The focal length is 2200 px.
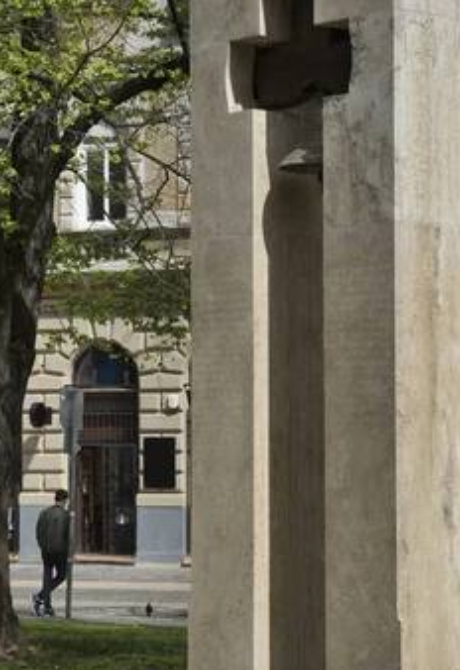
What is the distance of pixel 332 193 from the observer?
1272 cm

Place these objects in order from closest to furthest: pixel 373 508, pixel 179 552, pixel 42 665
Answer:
1. pixel 373 508
2. pixel 42 665
3. pixel 179 552

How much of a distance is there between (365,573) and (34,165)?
27.6 ft

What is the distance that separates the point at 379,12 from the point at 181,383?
26468 millimetres

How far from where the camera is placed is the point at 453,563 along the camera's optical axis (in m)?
12.5

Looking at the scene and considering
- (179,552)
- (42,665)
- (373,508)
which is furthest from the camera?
(179,552)

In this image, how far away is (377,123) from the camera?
1252 centimetres

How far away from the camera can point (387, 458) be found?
12325mm

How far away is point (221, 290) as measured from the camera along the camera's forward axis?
1344cm

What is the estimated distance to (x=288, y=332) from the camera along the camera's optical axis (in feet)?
44.2

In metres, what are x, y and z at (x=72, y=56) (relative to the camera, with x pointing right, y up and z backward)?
(-1.31, 2.31, -18.31)

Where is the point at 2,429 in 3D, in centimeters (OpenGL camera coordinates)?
(-204, -85, -1986)

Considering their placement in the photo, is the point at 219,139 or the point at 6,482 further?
the point at 6,482

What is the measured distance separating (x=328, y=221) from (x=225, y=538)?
6.73 feet

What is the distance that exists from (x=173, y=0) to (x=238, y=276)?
8.00 metres

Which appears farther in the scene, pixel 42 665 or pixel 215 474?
pixel 42 665

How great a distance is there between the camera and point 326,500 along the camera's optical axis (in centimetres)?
1269

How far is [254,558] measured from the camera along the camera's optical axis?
13.1 metres

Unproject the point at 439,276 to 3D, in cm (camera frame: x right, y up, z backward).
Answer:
(119, 33, -1253)

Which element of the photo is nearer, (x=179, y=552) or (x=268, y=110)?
(x=268, y=110)

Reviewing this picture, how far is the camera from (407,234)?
12403mm

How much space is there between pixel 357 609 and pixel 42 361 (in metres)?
28.0

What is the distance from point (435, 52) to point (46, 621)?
14.4 m
